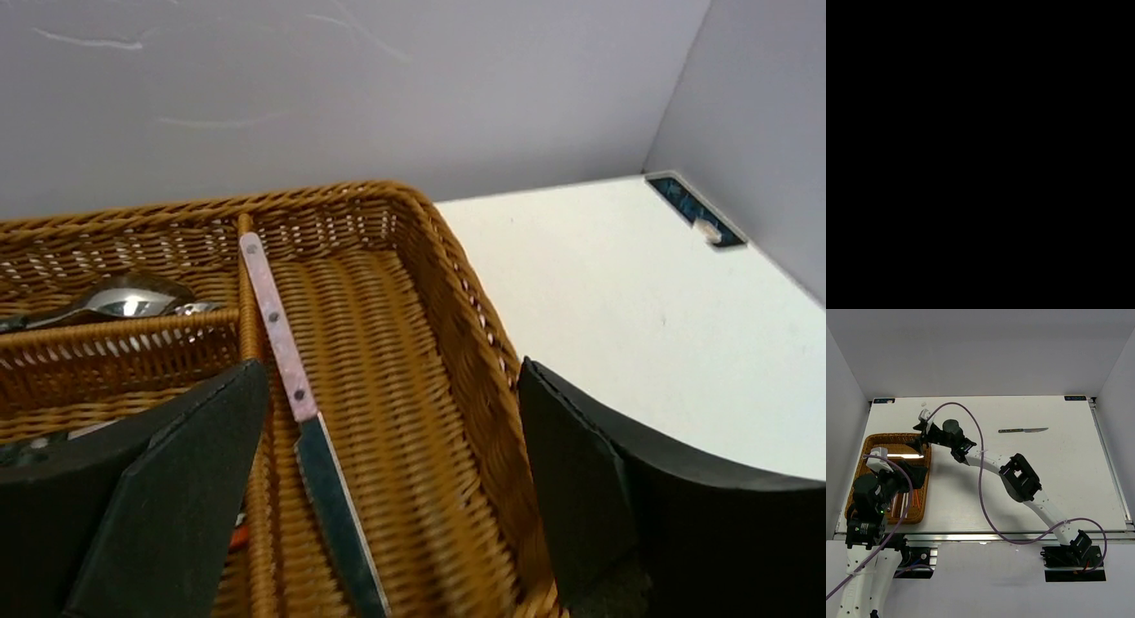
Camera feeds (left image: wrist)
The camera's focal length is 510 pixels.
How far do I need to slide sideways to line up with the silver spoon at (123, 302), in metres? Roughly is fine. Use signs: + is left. 0.18
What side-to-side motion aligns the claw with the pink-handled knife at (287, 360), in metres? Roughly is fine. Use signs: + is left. 0.06
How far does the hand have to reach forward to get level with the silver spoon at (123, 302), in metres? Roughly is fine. 0.13
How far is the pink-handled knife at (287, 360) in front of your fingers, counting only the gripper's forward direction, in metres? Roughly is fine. 0.06
